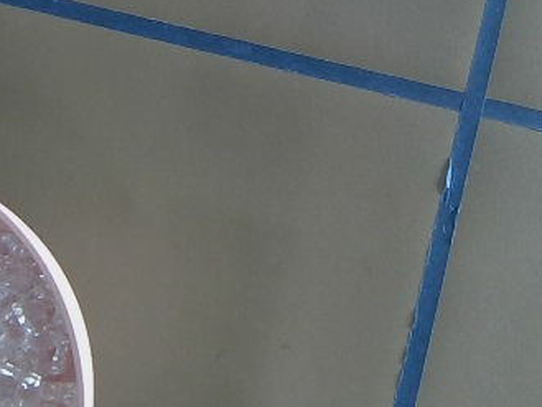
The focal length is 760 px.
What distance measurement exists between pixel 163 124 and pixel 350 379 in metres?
0.157

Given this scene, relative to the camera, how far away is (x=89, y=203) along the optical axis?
0.388 metres

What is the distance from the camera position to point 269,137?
38.6 centimetres

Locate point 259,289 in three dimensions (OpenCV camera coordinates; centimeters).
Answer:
(-0.6, 4.2, 38.4)

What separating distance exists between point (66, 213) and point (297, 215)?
0.117 m

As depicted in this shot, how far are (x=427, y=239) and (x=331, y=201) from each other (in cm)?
5.1

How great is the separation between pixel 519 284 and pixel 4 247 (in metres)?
0.246

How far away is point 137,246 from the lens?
38.7 centimetres

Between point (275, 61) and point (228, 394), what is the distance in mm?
168

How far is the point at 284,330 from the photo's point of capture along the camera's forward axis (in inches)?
15.10

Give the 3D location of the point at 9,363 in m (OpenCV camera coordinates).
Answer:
(-0.117, 0.071, 0.346)

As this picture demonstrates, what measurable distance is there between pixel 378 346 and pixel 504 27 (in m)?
0.173

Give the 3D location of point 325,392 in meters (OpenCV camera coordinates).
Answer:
(0.026, 0.092, 0.382)

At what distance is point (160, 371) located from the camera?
1.262 feet

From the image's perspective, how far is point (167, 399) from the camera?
1.260ft

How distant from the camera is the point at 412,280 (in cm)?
38.2

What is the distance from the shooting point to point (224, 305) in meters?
0.385

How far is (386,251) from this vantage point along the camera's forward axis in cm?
38.3
